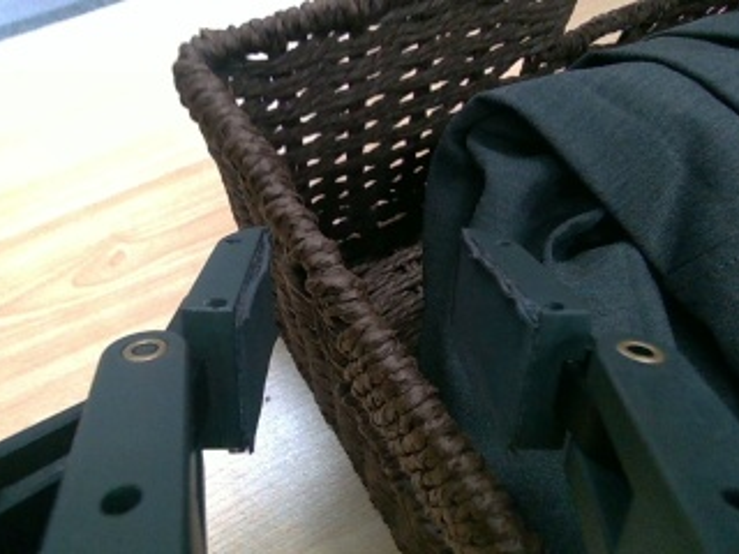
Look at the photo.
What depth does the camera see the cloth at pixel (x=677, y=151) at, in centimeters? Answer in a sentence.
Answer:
The cloth at pixel (x=677, y=151) has a depth from the camera of 15.1 centimeters.
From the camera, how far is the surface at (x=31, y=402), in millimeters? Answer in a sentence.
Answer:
The camera sees the surface at (x=31, y=402) at a depth of 206 millimeters.
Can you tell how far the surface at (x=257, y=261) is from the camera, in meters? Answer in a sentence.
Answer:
The estimated depth of the surface at (x=257, y=261) from the camera is 0.094 meters.
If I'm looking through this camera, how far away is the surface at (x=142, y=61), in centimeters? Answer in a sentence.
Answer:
Relative to the camera, the surface at (x=142, y=61) sits at a depth of 30.8 centimeters.
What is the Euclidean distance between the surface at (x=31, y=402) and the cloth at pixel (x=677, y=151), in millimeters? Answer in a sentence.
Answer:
Taking depth into account, the surface at (x=31, y=402) and the cloth at pixel (x=677, y=151) are 258 millimeters apart.
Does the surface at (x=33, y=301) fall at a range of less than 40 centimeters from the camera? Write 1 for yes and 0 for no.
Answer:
1
